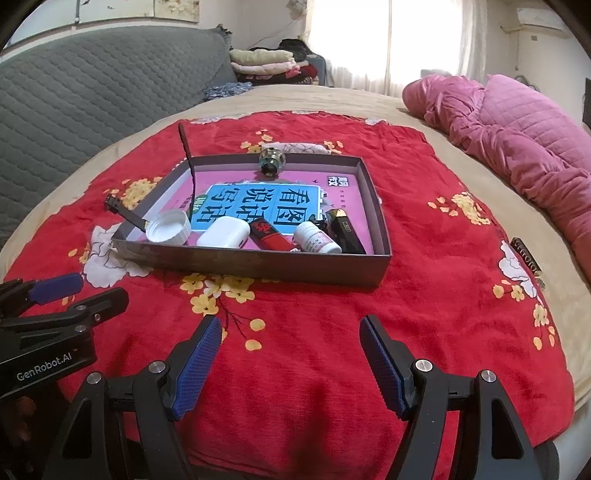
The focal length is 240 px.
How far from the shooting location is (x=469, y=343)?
160 mm

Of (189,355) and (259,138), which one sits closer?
(189,355)

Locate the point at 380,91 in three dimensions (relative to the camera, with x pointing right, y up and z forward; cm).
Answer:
(98.7, 176.1, 227.8)

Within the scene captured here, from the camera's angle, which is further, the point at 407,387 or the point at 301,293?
the point at 301,293

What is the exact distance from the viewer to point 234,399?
0.451 feet

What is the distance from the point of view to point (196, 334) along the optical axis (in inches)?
3.59

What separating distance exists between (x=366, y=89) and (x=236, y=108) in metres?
2.204

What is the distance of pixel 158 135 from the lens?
0.609 meters

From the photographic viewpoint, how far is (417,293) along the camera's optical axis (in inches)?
8.11

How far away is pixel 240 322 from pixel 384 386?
14.5cm

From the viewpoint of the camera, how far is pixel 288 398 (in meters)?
0.140

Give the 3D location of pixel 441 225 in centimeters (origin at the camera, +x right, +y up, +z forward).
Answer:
(20.6, 2.4, 29.0)

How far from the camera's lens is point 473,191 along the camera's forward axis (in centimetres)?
40.6

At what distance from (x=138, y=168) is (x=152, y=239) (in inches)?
13.30

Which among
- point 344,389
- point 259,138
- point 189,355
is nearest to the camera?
point 189,355

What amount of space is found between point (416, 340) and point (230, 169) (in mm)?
376

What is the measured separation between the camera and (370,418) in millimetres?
124

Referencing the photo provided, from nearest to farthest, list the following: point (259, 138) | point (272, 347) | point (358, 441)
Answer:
point (358, 441) → point (272, 347) → point (259, 138)

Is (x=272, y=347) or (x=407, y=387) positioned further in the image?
(x=272, y=347)

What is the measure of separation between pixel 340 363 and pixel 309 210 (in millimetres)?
194

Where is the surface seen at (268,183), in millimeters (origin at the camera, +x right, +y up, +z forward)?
(-42, 88, 358)

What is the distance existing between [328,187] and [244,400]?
297mm

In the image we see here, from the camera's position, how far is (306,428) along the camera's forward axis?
0.400 feet
